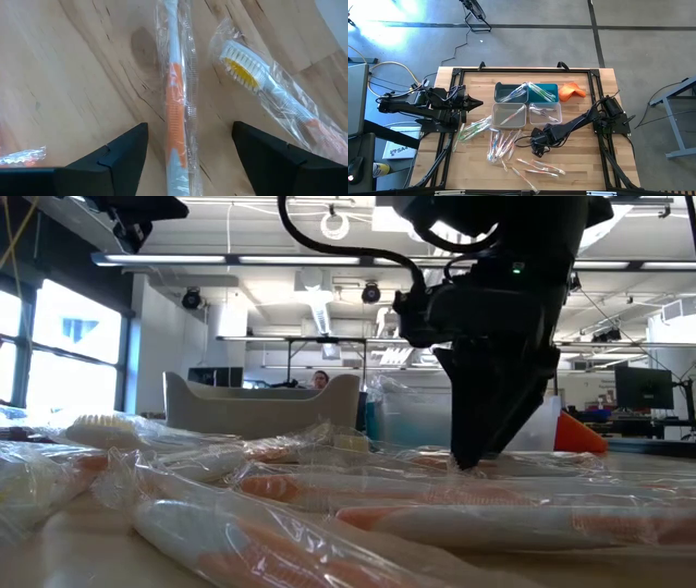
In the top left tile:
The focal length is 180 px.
Query: How far off is the orange toothbrush at column 175, row 109 from the hand's fingertips? Roughly is fine.
Result: Approximately 2 centimeters
